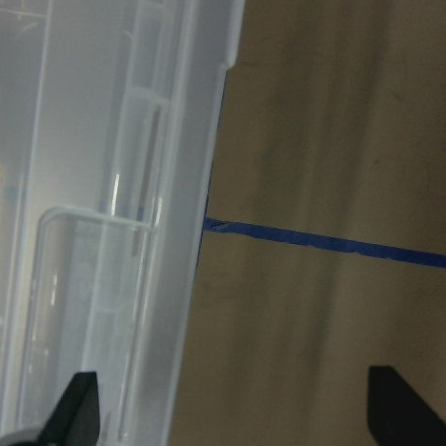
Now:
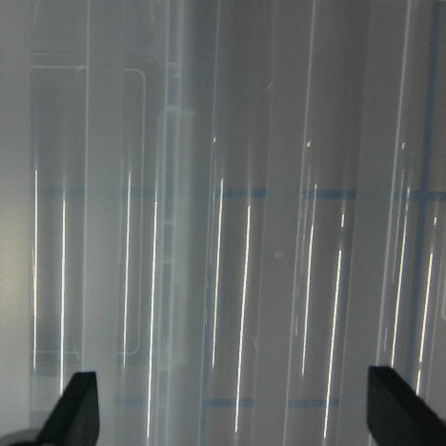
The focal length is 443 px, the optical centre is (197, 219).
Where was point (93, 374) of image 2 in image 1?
on the gripper
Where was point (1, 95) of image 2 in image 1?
out of view
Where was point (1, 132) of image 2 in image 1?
out of view
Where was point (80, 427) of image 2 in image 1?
on the gripper
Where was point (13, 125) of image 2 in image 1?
out of view
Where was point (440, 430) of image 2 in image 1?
on the gripper
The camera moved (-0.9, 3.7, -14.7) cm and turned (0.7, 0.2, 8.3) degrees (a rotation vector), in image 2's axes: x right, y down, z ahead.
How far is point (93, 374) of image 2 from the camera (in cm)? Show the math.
Match in image 1: it moves with the camera, so can't triangulate
Depth ≈ 14.3 cm
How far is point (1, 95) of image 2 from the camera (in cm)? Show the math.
Match in image 1: out of view, so can't triangulate
Depth ≈ 31.3 cm
